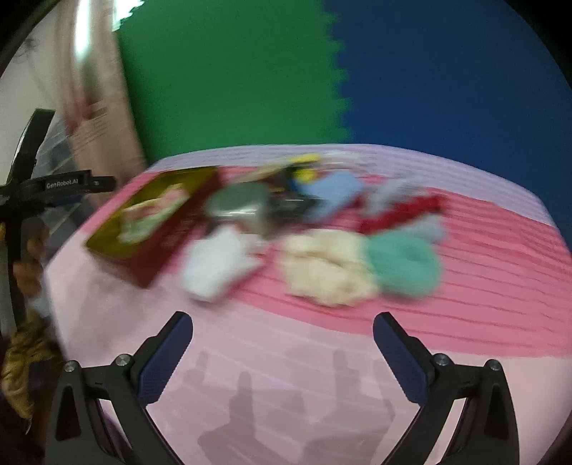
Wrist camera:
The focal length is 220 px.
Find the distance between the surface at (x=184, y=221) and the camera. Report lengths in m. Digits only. 0.30
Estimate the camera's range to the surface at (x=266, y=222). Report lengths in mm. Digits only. 269
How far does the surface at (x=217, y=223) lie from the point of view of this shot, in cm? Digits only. 26
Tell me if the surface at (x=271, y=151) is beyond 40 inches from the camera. no
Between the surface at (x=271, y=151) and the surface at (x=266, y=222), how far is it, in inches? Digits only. 13
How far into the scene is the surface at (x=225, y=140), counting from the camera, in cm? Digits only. 59
